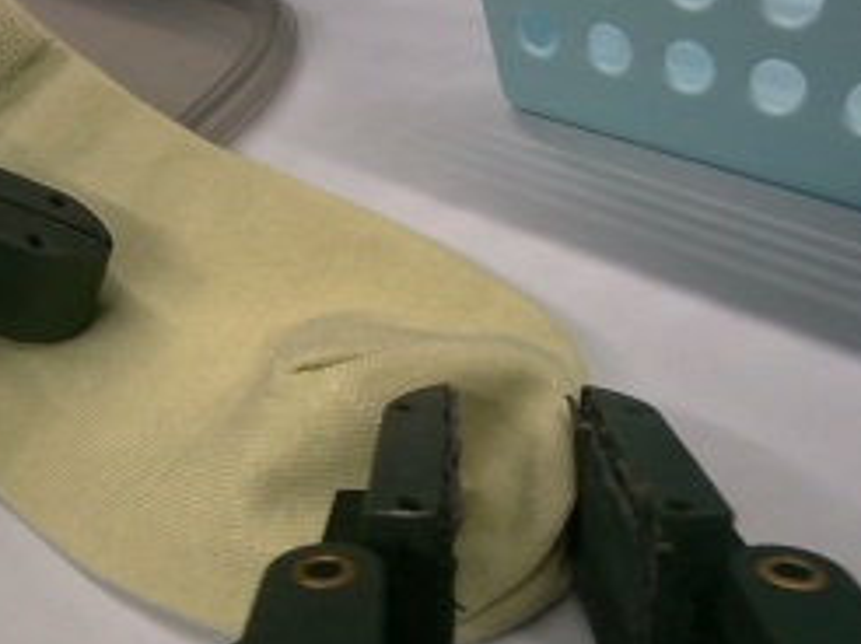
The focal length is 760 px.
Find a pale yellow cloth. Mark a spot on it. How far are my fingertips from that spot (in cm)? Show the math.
Where the fingertips would meet: at (509, 446), depth ~ 11.2 cm
Pale yellow cloth: at (166, 435), depth ~ 11.4 cm
Forward = object depth - fingertip depth = 11.4 - 11.2 = 0.2 cm
Right of the fingertips ~ -5.1 cm
Down from the fingertips ~ -0.1 cm
Distance = sqrt(forward**2 + right**2 + down**2) = sqrt(0.2**2 + (-5.1)**2 + (-0.1)**2) = 5.1 cm
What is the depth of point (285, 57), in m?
0.189
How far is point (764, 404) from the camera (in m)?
0.116
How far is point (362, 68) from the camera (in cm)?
18.3
